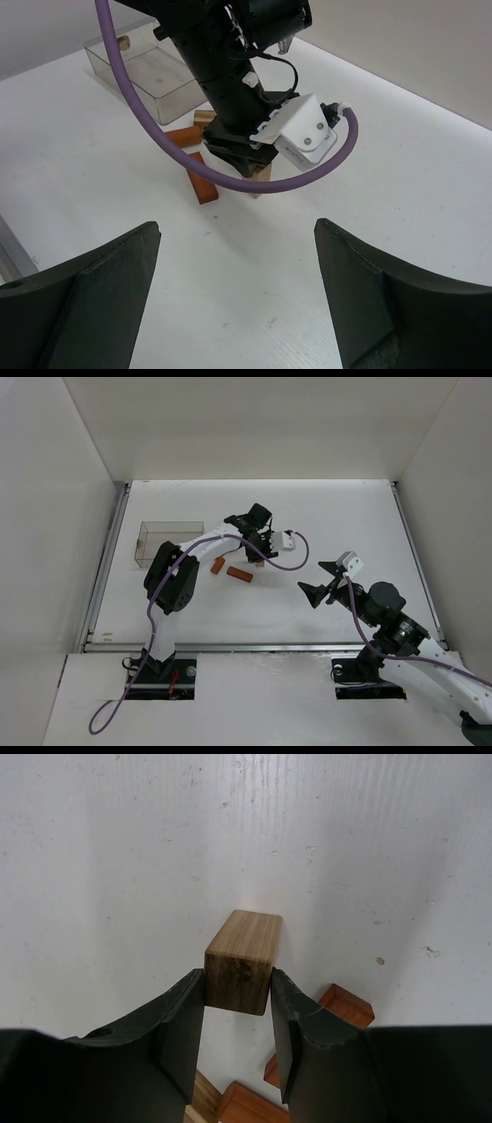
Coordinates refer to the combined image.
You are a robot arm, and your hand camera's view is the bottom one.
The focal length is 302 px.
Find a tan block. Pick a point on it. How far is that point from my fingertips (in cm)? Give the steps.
Where the fingertips would meet: at (236, 975), depth ≈ 14.9 cm
Tan block: at (240, 961), depth ≈ 13.0 cm
Ahead = object depth - fingertip depth = 13.0 - 14.9 = -1.9 cm
Right of the fingertips ≈ 0.2 cm
Down from the fingertips ≈ -0.8 cm
Distance = √(ahead² + right² + down²) = √((-1.9)² + 0.2² + (-0.8)²) = 2.1 cm
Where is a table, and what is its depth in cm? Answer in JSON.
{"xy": [115, 854], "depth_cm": 18.4}
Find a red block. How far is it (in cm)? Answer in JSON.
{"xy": [350, 1006], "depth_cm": 18.0}
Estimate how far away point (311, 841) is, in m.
0.160
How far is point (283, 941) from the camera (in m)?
0.186
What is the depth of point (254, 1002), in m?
0.137
